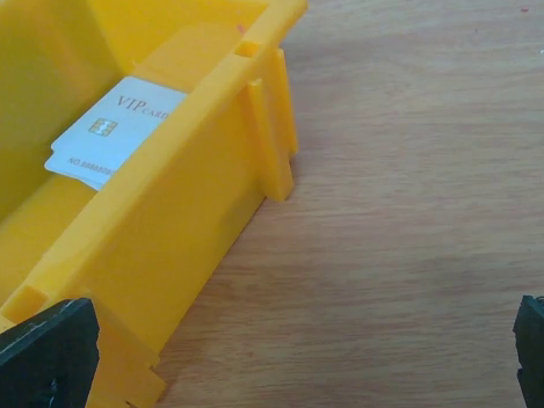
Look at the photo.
1. Which way should the end effector shift to line up with the white credit card at [118, 130], left or right?
It's left for the white credit card at [118, 130].
2. I need the distance from the fingertips to the orange bin at [201, 202].
approx 5.9 cm
3. Along the approach vector, what's the offset from the TCP to the white credit card at [118, 130]?
12.0 cm.
